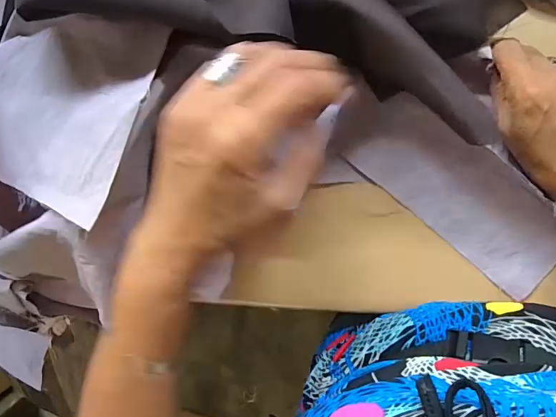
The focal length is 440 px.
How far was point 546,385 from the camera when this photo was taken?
183mm

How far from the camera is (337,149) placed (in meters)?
0.317

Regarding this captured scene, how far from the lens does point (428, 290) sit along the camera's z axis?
30.8 cm

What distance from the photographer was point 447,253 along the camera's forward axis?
0.986ft

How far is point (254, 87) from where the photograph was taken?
18.6cm

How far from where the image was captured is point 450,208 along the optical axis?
0.298 m

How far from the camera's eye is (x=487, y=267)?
29.2 cm

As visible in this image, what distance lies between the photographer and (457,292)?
11.83 inches

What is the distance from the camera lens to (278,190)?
0.203 metres
